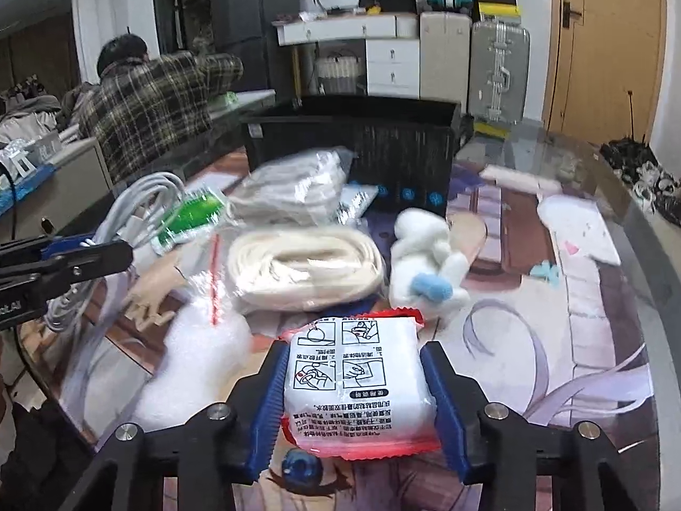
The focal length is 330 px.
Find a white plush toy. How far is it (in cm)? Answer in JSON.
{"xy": [425, 258], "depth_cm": 17.3}
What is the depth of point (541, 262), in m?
0.207
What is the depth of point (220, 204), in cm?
26.9
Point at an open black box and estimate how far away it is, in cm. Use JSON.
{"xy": [356, 142], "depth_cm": 22.9}
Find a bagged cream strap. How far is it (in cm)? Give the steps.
Position in the image: (303, 268)
Edge pixels: (227, 271), (382, 267)
Size in the image = √((382 - 227)² + (271 - 267)²) = 155 px
Actual size ≈ 8.4 cm
Depth = focal length × actual size / size in the image = 330 × 8.4 / 155 = 17.9 cm
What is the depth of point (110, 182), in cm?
63.2
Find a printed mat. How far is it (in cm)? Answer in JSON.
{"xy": [578, 354], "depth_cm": 14.6}
